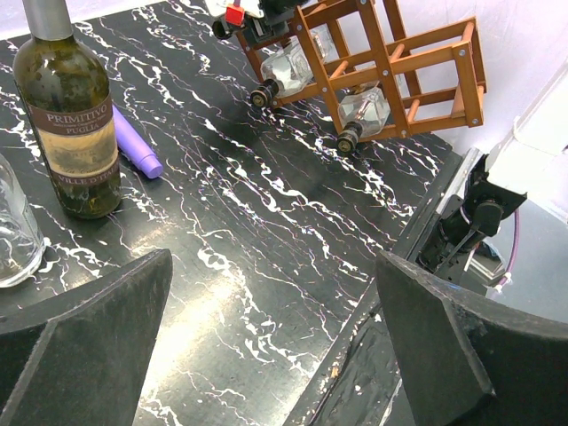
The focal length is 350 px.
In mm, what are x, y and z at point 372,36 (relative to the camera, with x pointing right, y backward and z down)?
(137, -499, -259)

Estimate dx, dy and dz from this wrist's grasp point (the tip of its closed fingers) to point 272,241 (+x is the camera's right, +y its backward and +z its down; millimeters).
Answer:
(-6, -336, 18)

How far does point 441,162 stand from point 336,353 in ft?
1.564

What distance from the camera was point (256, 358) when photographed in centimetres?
39.1

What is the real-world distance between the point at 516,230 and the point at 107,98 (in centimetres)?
67.0

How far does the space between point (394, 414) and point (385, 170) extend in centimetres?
40.2

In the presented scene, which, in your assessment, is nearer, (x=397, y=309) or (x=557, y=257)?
(x=397, y=309)

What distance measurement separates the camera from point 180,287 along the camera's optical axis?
1.356 feet

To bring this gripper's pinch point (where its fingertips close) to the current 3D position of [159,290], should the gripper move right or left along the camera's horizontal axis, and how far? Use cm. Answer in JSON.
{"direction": "left", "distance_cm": 4.3}

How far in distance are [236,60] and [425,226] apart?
1.622ft

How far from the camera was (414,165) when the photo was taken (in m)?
0.678

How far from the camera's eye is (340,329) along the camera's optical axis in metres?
0.439

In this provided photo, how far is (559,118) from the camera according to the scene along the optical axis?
0.389m

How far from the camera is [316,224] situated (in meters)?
0.524

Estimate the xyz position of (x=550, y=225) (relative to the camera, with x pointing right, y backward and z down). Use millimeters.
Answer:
(550, -690, 20)

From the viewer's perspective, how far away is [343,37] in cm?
63.5

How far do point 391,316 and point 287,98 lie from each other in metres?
0.566

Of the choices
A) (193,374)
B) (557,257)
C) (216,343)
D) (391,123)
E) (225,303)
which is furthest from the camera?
(557,257)

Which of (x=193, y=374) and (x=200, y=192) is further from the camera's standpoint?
(x=200, y=192)

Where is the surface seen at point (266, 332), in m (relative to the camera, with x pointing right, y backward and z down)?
(-0.013, -0.410, 0.138)

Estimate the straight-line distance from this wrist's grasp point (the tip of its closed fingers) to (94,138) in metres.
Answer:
0.268

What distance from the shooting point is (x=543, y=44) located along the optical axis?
60.0 cm

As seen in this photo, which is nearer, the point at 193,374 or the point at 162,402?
the point at 162,402

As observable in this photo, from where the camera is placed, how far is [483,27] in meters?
0.635

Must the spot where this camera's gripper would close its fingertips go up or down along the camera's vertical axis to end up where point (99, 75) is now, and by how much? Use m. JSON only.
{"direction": "up", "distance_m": 0.143}

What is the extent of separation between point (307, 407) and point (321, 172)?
1.177 ft

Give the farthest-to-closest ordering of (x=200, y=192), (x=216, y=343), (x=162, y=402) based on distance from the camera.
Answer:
(x=200, y=192)
(x=216, y=343)
(x=162, y=402)
